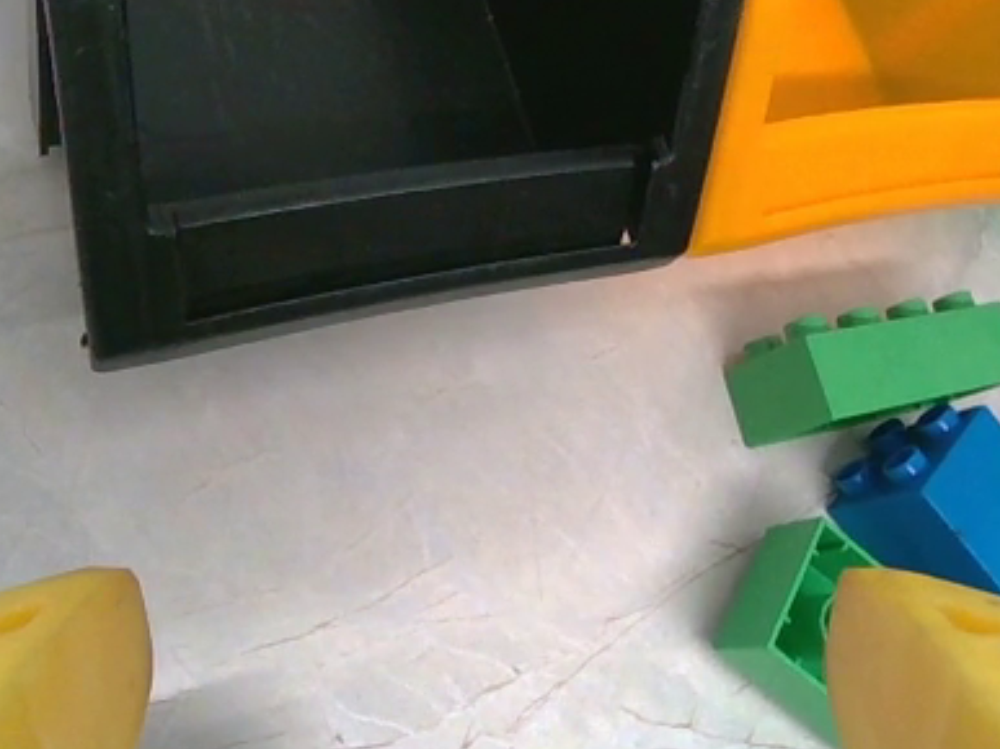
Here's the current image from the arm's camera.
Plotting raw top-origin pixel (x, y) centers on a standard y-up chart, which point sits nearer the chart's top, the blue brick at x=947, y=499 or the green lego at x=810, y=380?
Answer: the blue brick
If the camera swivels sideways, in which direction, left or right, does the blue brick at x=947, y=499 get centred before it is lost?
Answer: right
